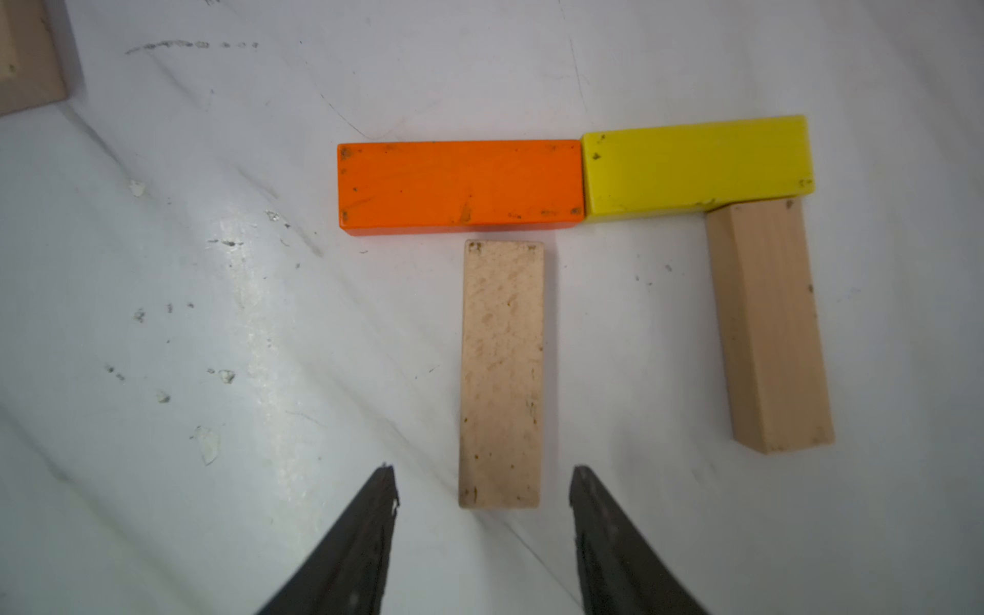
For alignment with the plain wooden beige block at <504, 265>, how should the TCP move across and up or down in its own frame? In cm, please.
right 0.7 / up 4.1
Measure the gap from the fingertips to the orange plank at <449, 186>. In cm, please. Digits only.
9.3
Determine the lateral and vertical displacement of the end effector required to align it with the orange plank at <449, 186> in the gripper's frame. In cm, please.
left 1.3 / up 6.5
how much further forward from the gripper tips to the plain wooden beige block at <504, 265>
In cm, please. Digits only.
5.4
